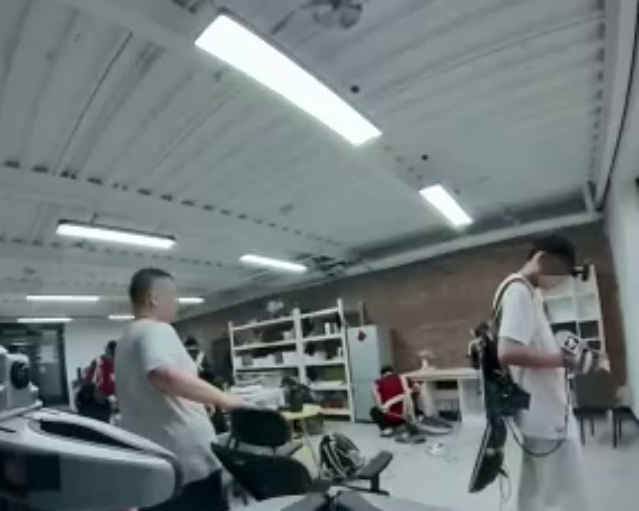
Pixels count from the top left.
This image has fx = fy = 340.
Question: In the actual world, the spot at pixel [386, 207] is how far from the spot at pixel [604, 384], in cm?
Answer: They're about 308.7 cm apart.

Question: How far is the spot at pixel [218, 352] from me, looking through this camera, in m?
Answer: Maybe 5.122 m.

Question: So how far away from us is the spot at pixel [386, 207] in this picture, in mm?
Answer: About 4133 mm.

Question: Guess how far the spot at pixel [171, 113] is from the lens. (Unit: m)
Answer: I'd say 2.237 m.

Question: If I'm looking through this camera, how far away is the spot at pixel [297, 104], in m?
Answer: Its depth is about 1.801 m.

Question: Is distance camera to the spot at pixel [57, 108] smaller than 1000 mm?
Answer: No

